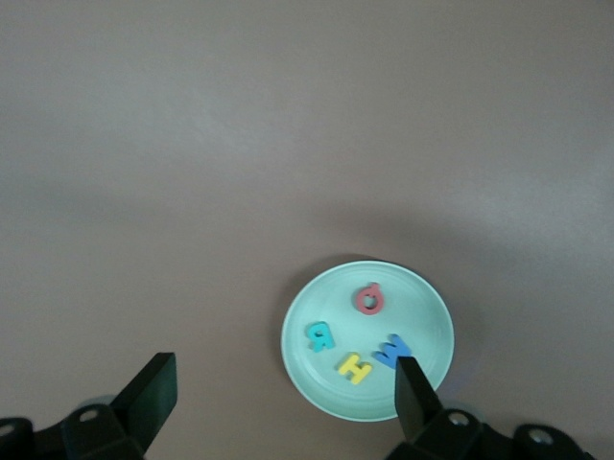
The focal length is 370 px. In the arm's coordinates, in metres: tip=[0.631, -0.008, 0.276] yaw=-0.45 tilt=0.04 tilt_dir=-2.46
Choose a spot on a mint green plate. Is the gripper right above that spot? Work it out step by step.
Mint green plate: at (414, 313)
Going straight down, the gripper lands at: (305, 257)
Gap right in the image ~ 0.131 m
Gap up in the image ~ -0.070 m
Image right, in the arm's axes = (cos(yaw), sin(yaw)) = (cos(-0.45), sin(-0.45)) = (0.900, -0.435)
Image up, in the arm's axes = (-sin(yaw), cos(yaw)) = (0.435, 0.900)
Move = gap right * image right + gap up * image up = 0.131 * (0.900, -0.435) + (-0.070) * (0.435, 0.900) = (0.087, -0.120) m
Goal = tip + move = (0.631, -0.008) + (0.087, -0.120) = (0.718, -0.128) m
Length of the move = sqrt(0.087**2 + (-0.120)**2) = 0.148 m
Lined up (within 0.02 m)? 0.148 >= 0.02, so no
